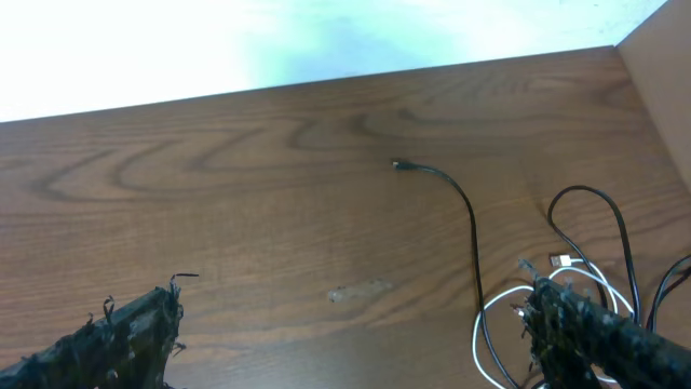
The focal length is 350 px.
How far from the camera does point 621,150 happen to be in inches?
20.71

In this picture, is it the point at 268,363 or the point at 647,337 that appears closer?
the point at 647,337

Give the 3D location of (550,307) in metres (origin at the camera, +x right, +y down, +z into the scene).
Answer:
(0.049, 0.027, 0.083)

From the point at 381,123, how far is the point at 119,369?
474 millimetres

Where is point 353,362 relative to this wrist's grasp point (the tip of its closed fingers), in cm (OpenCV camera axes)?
(1.4, 16.6, 31.9)

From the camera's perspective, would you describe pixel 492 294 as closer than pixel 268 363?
No

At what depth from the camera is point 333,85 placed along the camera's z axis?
0.529m

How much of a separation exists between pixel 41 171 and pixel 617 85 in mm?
865

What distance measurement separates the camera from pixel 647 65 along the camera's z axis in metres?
0.544

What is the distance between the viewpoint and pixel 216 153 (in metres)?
0.485

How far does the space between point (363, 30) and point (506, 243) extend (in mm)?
339

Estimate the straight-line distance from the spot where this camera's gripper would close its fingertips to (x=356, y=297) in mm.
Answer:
356

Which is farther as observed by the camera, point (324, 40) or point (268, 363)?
point (324, 40)

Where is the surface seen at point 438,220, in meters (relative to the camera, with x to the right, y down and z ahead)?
(0.131, 0.038, 0.474)

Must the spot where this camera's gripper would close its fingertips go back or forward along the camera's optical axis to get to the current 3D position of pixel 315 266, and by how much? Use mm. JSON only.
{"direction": "forward", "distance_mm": 351}

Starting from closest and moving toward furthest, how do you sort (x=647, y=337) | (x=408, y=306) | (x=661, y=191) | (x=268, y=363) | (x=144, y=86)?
(x=647, y=337)
(x=268, y=363)
(x=408, y=306)
(x=144, y=86)
(x=661, y=191)

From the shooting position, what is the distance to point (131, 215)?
452 mm

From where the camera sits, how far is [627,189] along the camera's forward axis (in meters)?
0.507

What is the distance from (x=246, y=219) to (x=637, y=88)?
646mm

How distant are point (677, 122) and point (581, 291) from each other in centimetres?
30.2

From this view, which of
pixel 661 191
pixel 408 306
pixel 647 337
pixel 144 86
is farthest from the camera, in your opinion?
pixel 661 191

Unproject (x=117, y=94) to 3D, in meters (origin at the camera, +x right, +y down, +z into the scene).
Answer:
(-0.305, -0.133, 0.471)

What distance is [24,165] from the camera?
46.3 cm

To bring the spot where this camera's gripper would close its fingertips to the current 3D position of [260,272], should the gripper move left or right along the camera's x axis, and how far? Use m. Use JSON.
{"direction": "left", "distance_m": 0.102}

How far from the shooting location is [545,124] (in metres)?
0.532

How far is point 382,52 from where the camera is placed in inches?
19.49

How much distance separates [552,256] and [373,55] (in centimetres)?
37.0
